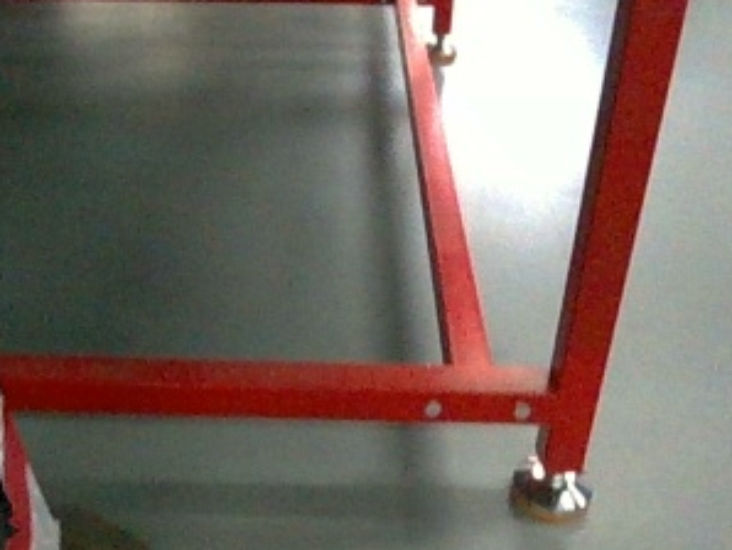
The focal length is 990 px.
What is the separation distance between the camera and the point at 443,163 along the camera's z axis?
4.323ft

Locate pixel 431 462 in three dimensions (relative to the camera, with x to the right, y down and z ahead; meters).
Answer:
(0.064, 0.191, 1.002)

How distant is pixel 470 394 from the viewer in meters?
0.876

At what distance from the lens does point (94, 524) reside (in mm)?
852

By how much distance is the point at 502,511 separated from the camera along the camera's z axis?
0.937 metres

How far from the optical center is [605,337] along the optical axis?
33.58 inches

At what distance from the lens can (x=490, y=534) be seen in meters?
0.912

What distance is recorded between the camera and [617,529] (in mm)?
925

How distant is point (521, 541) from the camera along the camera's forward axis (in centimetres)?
90.4

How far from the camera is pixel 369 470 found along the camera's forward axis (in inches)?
38.88
